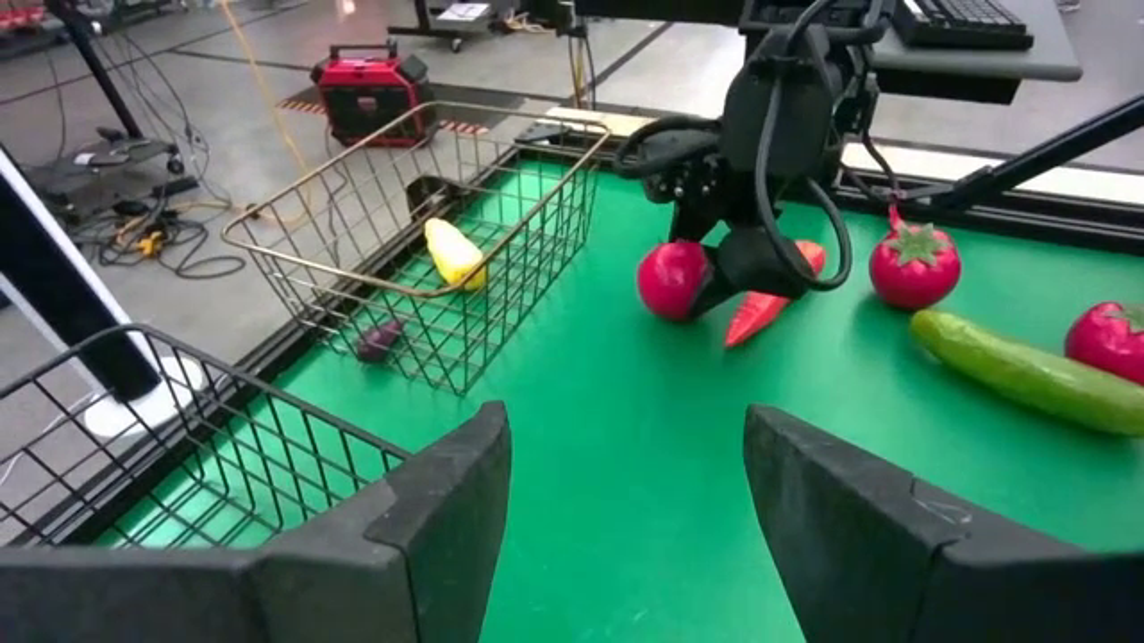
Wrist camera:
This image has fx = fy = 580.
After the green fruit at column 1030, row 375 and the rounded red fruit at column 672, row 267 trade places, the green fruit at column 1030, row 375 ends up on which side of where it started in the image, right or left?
Left
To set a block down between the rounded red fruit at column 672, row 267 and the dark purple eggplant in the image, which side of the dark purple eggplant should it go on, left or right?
Right
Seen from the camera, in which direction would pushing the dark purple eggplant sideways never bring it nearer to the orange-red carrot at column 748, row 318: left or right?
Left
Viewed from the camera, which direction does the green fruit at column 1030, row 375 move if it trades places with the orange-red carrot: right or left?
Left
